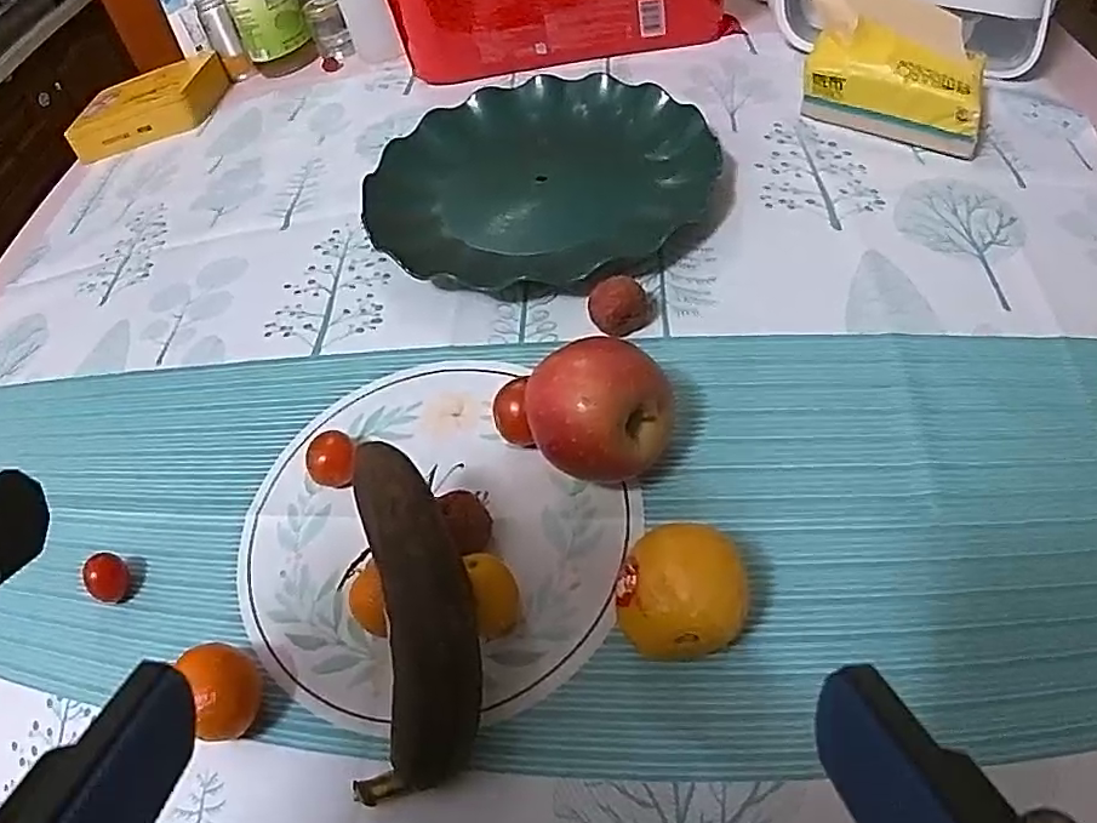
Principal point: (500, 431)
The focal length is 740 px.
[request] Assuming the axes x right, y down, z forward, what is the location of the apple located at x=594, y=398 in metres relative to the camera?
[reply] [0.036, -0.022, 0.302]
